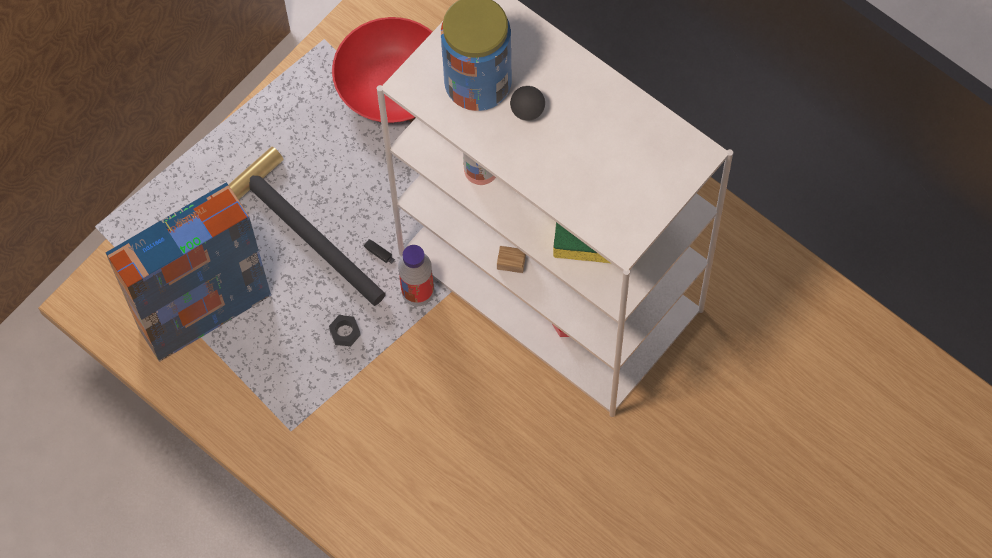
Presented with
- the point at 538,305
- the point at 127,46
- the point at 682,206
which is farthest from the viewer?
the point at 127,46

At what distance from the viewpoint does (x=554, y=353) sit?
329.8 centimetres

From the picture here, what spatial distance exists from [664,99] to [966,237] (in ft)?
1.90

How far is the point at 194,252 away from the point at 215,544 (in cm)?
96.3

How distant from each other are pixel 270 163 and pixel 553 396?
54.1 cm

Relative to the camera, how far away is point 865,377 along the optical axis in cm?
328.7

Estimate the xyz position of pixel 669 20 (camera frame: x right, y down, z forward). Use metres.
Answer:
(0.253, -0.377, 3.399)

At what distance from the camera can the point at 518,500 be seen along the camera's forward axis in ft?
10.58

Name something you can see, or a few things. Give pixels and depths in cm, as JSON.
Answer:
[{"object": "plug", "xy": [378, 251], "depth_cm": 336.1}, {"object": "bottle", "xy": [416, 276], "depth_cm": 324.2}]

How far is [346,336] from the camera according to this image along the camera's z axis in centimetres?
329.9

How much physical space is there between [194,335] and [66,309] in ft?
0.64

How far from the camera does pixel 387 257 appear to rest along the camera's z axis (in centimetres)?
335.8

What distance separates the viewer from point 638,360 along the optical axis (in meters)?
3.29

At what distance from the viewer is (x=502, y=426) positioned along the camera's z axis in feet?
10.72

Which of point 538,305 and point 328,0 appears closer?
point 538,305

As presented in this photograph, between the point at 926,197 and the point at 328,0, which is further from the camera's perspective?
the point at 328,0

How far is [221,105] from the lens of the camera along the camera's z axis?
421.9cm

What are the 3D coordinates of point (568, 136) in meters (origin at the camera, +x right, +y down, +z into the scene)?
(0.089, -0.174, 2.854)
